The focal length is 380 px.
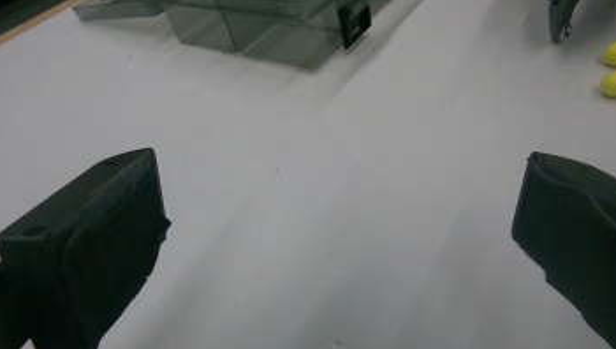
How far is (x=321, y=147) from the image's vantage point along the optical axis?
0.600 feet

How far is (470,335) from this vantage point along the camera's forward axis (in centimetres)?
11.3

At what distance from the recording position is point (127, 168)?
0.081 m

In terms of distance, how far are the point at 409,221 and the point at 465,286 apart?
0.032 metres

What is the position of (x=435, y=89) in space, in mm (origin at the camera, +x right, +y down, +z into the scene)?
(66, -44, 197)

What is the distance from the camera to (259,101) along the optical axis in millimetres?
219

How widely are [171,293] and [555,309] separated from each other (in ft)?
0.427

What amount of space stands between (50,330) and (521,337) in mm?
119

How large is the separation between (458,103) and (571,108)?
48mm

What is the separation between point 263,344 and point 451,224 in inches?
3.13

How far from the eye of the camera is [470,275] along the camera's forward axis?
12.6 centimetres

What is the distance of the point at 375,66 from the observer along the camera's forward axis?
0.221 meters

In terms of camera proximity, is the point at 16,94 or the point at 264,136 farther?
the point at 16,94

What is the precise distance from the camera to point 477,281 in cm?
12.5

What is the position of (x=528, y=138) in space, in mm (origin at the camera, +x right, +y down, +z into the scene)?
(95, -16, 163)

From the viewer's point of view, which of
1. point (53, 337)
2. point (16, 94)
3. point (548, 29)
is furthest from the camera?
point (16, 94)

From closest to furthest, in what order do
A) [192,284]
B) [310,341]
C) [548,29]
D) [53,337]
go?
[53,337]
[310,341]
[192,284]
[548,29]

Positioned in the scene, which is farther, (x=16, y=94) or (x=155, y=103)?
(x=16, y=94)

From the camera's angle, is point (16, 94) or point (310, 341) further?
point (16, 94)

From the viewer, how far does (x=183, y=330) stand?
132mm

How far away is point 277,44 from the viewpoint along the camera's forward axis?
0.746 feet

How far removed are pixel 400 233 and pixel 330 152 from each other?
0.181ft

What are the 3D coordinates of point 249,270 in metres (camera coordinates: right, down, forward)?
(-0.022, 0.036, 0.144)
